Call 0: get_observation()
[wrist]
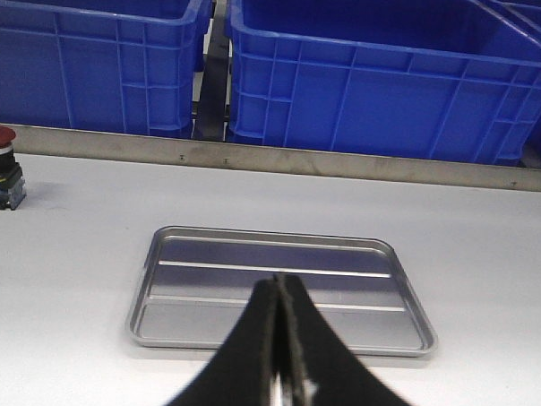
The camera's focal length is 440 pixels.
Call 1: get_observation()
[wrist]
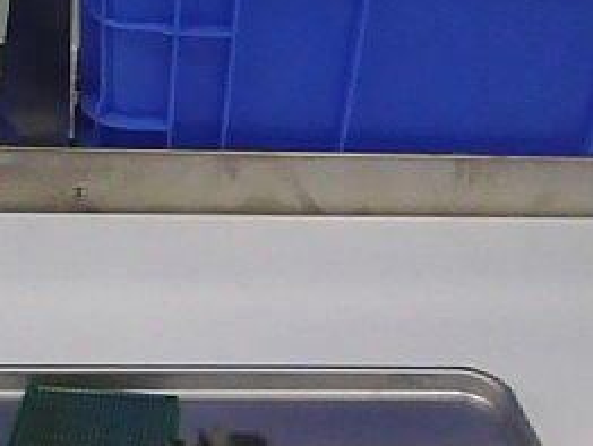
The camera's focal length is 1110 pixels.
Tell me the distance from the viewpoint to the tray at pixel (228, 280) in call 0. 39.0 centimeters.
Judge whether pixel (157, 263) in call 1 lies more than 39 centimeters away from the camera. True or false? True.
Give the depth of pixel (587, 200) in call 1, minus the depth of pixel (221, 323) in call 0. 28.3 centimeters.
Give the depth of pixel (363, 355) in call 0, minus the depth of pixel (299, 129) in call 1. -25.7 centimeters.
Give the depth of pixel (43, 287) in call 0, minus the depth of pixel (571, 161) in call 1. -25.5 centimeters.
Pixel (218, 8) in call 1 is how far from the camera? 54.5 centimeters.
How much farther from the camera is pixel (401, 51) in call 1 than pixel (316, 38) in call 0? 7.7 centimeters.
